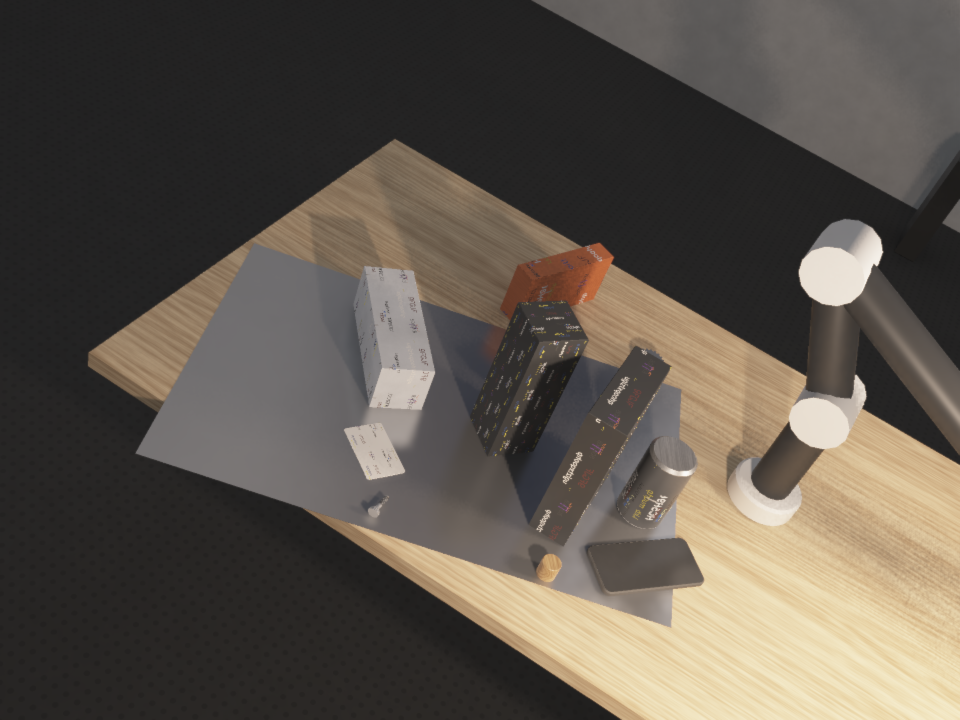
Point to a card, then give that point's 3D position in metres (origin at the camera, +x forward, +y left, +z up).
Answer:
[374,451], at (1.396, 0.137, -0.118)

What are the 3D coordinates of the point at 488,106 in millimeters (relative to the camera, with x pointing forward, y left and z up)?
(3443, -27, 810)

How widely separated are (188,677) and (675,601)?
904mm

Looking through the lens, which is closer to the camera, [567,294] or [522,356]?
[522,356]

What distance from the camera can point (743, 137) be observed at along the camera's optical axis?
3798 mm

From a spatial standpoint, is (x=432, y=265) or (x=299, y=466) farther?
(x=432, y=265)

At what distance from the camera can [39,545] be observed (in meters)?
1.92

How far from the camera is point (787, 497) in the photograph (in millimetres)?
1509

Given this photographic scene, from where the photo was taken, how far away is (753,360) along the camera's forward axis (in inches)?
69.59

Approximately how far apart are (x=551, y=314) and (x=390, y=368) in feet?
0.73

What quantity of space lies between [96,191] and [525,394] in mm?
1660

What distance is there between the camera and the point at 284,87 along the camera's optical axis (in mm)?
3181

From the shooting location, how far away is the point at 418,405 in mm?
1465

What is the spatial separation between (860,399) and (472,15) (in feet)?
9.25

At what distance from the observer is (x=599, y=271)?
1.70 metres

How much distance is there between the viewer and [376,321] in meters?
1.46

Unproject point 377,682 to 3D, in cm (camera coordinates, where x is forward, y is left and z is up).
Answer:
(192.3, 18.3, -57.5)

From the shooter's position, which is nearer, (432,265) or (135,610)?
(432,265)
